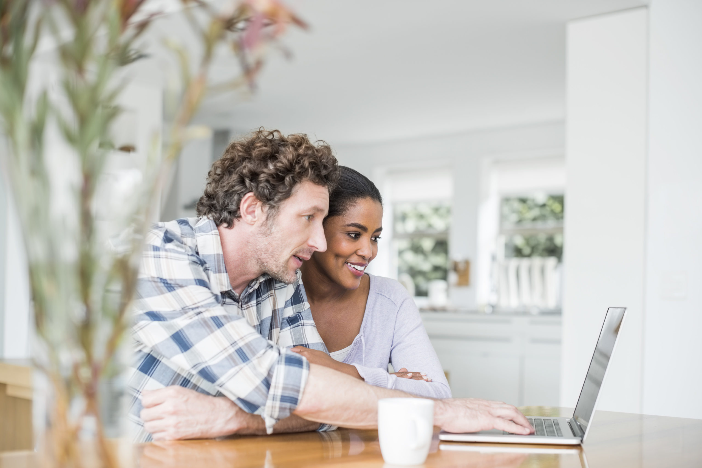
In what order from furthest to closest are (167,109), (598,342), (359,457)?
(598,342) > (359,457) > (167,109)

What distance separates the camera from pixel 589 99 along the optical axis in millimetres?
3615

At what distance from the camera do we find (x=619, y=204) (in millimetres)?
3484

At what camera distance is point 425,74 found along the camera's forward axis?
481cm

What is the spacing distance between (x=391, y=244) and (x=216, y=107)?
7.03 metres

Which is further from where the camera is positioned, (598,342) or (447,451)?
(598,342)

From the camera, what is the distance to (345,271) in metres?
1.86

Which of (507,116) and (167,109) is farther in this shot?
(507,116)

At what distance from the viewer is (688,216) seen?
3.24 meters

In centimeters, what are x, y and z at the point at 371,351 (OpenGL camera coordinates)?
(6, -33, -185)

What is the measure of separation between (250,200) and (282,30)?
42.4 inches

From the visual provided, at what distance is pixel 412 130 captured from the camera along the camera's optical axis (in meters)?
6.64

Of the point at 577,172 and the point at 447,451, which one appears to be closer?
the point at 447,451

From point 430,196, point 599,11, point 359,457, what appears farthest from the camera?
point 430,196

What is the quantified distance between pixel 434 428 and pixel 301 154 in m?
0.68

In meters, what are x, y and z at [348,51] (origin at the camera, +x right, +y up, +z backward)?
(-0.02, 1.21, -4.41)

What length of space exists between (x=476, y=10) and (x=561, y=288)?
3019 mm

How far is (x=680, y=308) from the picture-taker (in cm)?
326

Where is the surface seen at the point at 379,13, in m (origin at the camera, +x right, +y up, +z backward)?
(0.16, 1.26, -3.78)

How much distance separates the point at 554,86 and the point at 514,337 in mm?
1931

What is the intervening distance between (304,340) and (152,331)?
487mm

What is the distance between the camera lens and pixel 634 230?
342 cm

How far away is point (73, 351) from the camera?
0.46 meters
